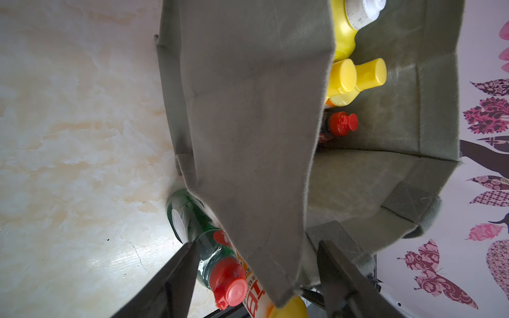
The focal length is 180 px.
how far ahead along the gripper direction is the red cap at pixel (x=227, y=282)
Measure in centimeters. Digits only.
2.3
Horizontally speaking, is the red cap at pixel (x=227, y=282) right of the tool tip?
nope
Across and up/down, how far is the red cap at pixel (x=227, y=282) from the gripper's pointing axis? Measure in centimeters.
left 2.4 / down 6.7
